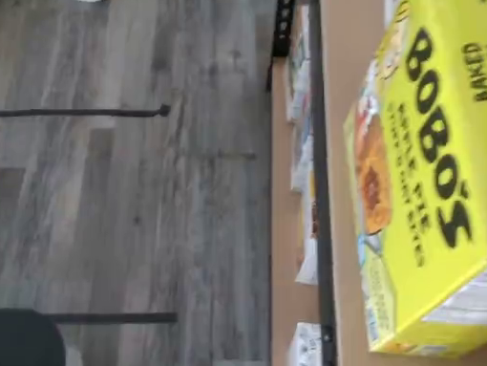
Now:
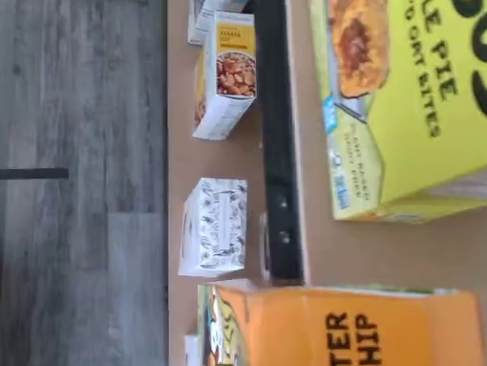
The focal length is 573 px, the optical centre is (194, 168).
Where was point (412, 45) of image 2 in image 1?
[402, 187]
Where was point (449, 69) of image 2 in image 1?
[424, 206]
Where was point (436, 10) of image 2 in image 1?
[413, 157]
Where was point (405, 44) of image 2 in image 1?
[398, 186]
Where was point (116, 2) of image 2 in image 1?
[226, 157]
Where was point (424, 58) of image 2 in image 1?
[409, 198]
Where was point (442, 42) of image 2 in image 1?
[418, 184]
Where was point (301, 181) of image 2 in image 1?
[339, 313]
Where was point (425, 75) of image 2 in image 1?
[411, 212]
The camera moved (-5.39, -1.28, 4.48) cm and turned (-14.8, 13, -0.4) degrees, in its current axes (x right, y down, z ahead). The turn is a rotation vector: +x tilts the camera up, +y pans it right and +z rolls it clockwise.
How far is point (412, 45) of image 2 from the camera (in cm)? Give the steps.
Match in image 1: (402, 187)
Lens distortion: small
Without the rotation = (402, 187) rotated by (14.8, -13, 0.4) degrees = (267, 40)
Shift in x = 267 − 412 = -145 px
Pixels from centre = 267 − 194 = 73 px
Depth = (focal length × move right − pixels from centre × move ahead) ÷ shift = (573 × (-5.39) − 73 × 4.48) ÷ (-145) = (-3088.47 − 327.04) ÷ (-145) = -3415.51 ÷ (-145) = 23.6 cm
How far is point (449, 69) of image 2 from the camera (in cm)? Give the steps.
Match in image 1: (424, 206)
Lens distortion: small
Without the rotation = (424, 206) rotated by (14.8, -13, 0.4) degrees = (285, 59)
Shift in x = 285 − 449 = -164 px
Pixels from centre = 285 − 194 = 91 px
Depth = (focal length × move right − pixels from centre × move ahead) ÷ shift = (573 × (-5.39) − 91 × 4.48) ÷ (-164) = (-3088.47 − 407.68) ÷ (-164) = -3496.15 ÷ (-164) = 21.3 cm
